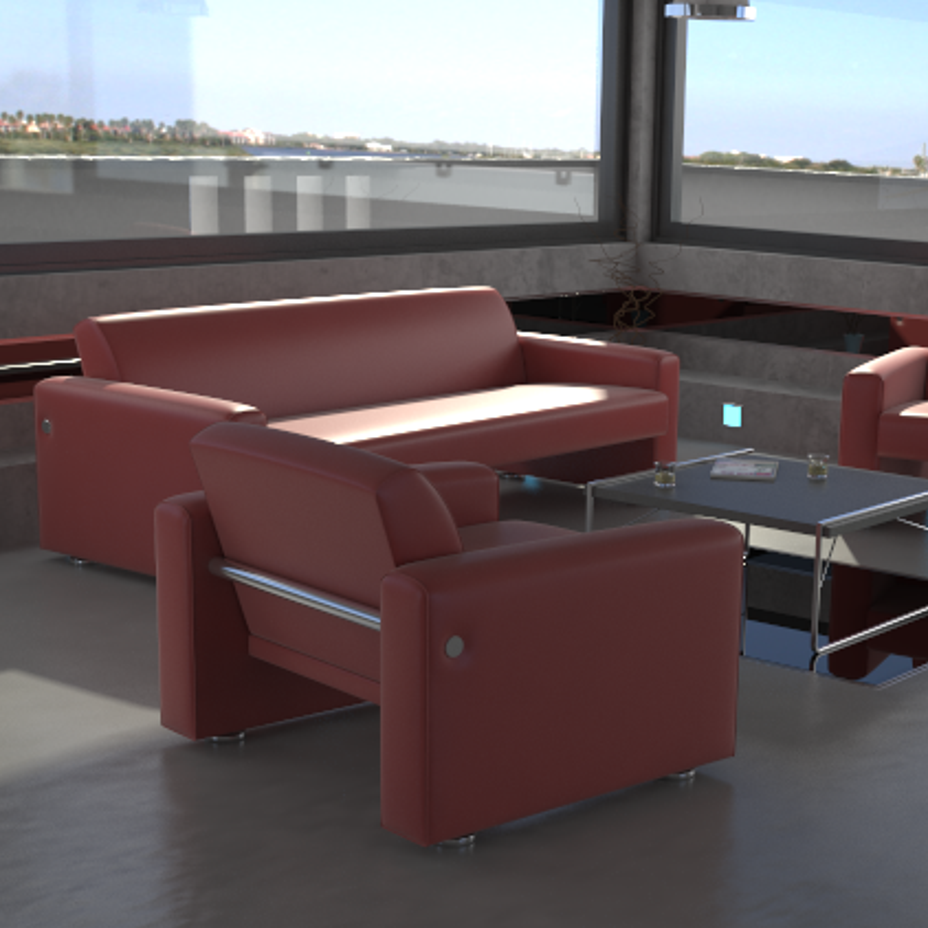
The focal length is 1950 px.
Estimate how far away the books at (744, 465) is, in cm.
710.1
